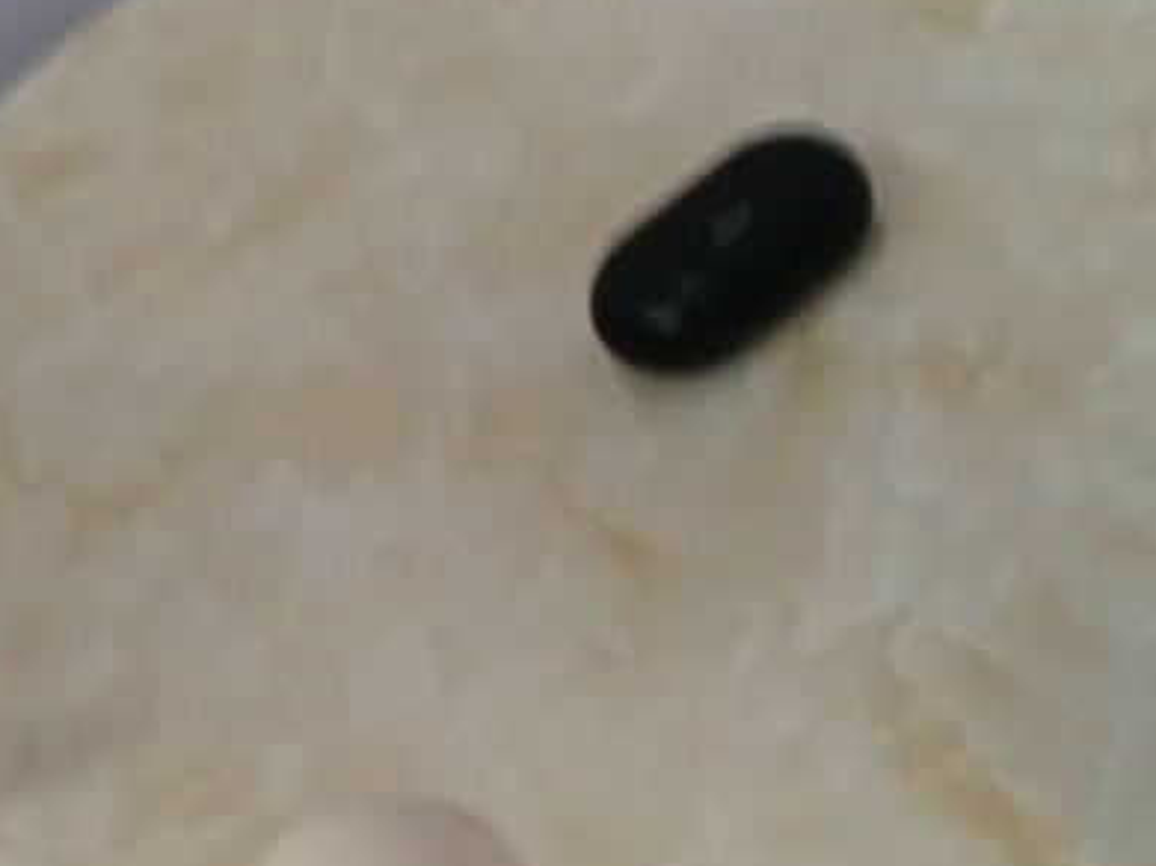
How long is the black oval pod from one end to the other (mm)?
66 mm.
